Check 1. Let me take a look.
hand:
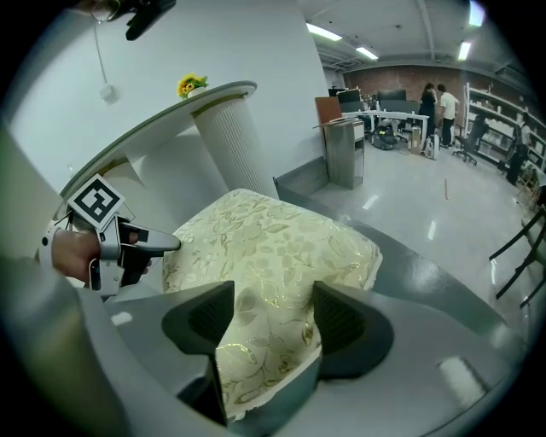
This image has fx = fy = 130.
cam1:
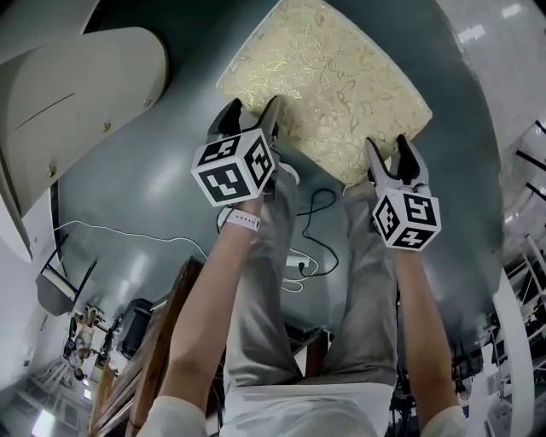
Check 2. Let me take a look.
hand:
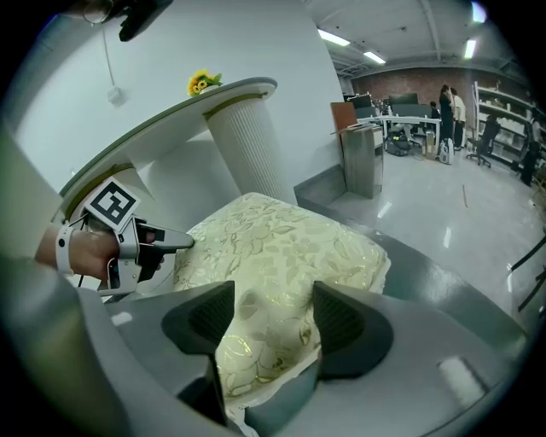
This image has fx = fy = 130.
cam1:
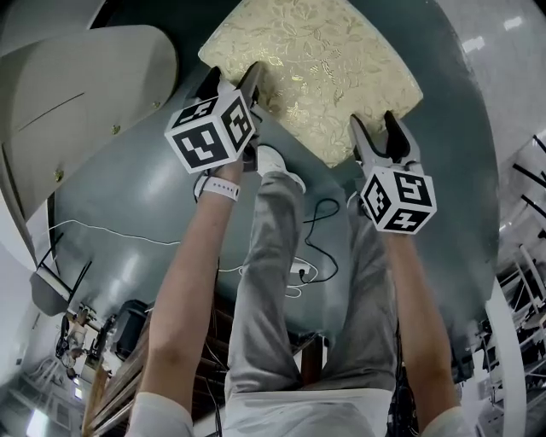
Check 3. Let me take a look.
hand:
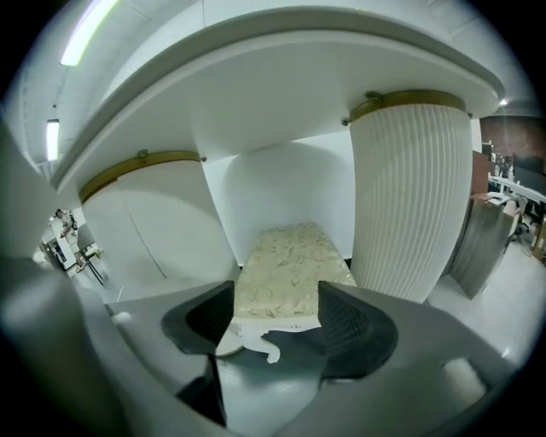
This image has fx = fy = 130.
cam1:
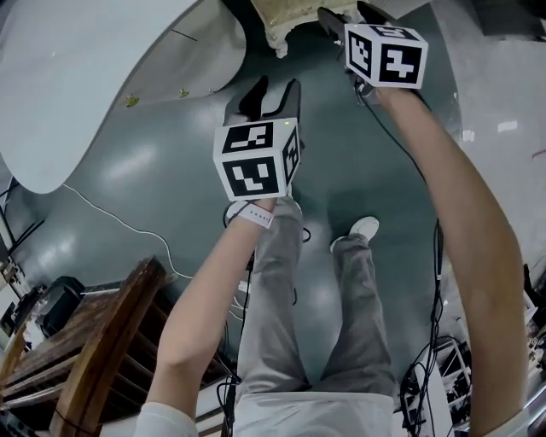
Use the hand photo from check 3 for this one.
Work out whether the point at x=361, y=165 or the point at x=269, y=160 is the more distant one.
point at x=269, y=160
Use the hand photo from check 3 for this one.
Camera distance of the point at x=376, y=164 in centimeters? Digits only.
17.8
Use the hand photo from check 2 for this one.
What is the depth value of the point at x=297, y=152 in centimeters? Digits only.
105.0
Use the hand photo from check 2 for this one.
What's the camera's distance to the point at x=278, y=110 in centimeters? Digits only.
83.7
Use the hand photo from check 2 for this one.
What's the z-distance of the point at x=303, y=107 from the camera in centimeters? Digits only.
90.6
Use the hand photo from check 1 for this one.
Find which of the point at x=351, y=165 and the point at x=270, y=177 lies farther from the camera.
point at x=351, y=165
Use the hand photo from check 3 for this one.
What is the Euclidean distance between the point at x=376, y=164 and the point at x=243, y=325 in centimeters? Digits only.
39.4
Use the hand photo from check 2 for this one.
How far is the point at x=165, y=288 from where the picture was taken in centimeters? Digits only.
43.2
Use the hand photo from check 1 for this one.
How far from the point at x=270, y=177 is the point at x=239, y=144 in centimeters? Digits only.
26.4
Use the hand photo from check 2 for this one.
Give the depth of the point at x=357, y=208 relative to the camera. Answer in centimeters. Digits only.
117.2
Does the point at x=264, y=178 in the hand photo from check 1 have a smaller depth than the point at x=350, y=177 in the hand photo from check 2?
Yes.
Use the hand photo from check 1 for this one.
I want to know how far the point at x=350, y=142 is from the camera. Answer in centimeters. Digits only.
101.8
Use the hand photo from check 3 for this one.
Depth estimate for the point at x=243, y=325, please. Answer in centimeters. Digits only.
21.8
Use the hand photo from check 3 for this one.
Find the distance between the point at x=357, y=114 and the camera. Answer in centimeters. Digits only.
17.8
